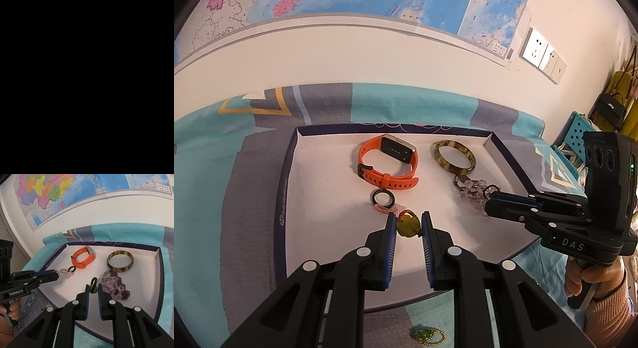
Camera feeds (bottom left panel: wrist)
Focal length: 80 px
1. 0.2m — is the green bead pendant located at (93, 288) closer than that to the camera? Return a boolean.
true
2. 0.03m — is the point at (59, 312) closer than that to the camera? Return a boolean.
false
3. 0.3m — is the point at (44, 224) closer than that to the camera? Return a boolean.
false
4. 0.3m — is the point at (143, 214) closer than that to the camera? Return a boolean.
true
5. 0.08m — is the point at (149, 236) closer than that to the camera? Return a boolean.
false
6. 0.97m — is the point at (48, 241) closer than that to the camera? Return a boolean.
true
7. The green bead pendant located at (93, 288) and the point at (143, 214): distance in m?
0.247
